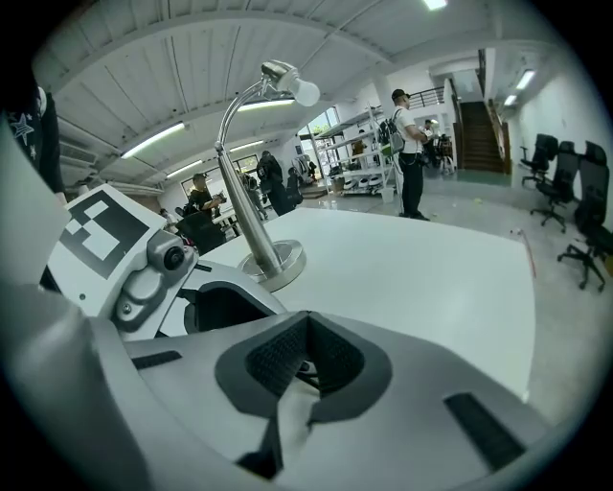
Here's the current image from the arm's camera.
How much depth separates the point at (271, 229) from the person near (409, 154)?
Answer: Something like 0.704 metres.
I'd like the distance from the camera to the point at (233, 285).
Answer: Approximately 0.116 metres.
From the camera's point of view, is the point at (308, 289) or the point at (400, 155) farther away?
Answer: The point at (400, 155) is deeper.
I want to know how far the point at (237, 205) is from the camera.
Answer: Roughly 0.224 metres from the viewpoint.
Depth reading at the point at (238, 159)?
Answer: The depth is 4.795 metres.
